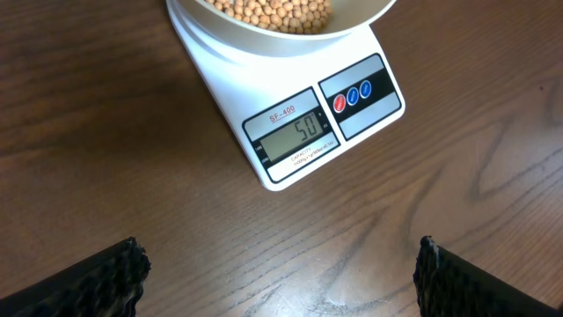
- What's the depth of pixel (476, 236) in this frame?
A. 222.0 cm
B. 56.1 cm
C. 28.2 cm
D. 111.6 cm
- C
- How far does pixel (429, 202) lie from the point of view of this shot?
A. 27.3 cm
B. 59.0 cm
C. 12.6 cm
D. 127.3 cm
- A
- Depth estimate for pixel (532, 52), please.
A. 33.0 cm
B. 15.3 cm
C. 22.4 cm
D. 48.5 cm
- A
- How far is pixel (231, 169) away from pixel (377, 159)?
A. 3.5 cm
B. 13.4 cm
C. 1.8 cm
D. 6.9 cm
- B
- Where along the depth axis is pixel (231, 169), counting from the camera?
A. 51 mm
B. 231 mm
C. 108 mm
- B
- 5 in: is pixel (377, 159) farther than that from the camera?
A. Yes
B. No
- A
